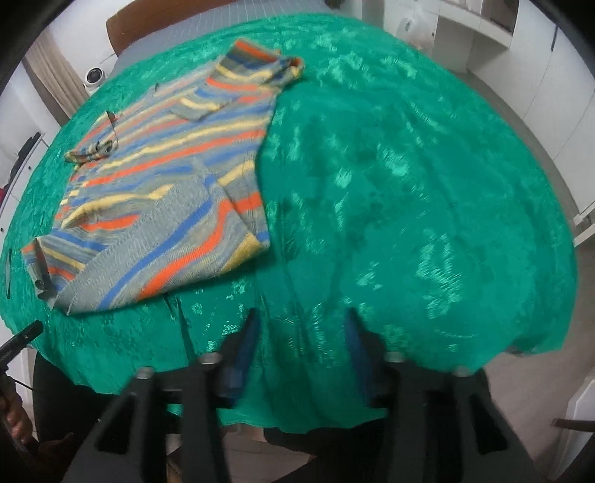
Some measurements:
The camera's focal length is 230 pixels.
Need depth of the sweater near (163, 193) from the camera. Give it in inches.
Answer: ~6.8in
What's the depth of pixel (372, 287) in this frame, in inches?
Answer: ~5.5in
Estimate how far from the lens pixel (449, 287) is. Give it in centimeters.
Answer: ~12.7cm
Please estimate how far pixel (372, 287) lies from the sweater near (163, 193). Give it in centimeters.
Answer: ~18.6cm
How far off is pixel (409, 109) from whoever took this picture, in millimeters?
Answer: ~197mm
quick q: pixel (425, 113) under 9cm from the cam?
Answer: no
